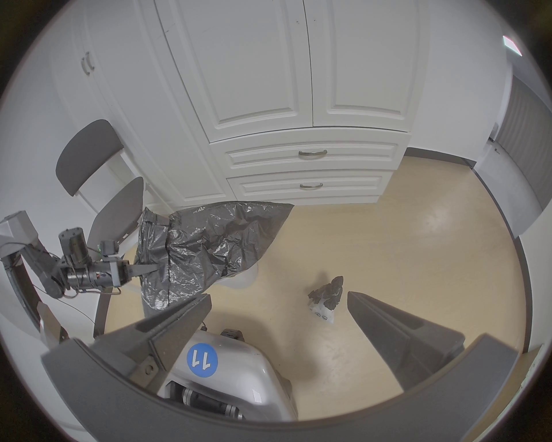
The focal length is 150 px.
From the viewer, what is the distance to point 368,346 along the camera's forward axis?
424 mm

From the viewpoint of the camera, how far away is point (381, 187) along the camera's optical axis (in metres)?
0.656

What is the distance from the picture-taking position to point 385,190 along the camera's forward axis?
2.662ft

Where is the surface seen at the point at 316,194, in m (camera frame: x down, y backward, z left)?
(-0.136, -0.741, -0.209)

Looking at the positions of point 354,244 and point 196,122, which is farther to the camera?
point 354,244

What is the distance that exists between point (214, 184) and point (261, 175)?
25.5 cm

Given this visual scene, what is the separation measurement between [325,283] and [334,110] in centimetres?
65.2

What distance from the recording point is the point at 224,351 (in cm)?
29.9

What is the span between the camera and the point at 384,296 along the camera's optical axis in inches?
20.09

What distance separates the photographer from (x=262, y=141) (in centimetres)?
50.7

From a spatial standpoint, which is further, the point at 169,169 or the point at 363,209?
the point at 363,209

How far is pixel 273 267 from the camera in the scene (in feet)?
2.189

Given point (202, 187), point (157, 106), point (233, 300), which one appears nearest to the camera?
point (157, 106)

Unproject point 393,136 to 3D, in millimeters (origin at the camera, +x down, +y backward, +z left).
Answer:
(-318, -422, -442)

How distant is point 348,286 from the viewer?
564 millimetres

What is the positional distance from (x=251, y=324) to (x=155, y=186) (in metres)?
0.902

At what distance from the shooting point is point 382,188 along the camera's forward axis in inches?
25.83

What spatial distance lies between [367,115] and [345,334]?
31.77 inches

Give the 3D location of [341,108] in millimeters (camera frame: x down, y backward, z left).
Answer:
(-369, -391, -216)

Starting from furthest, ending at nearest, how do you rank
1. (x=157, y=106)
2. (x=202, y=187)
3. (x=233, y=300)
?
(x=202, y=187) → (x=233, y=300) → (x=157, y=106)

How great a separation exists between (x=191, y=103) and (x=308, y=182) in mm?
573

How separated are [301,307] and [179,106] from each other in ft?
2.908

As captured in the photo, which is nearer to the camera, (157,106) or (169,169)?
(157,106)
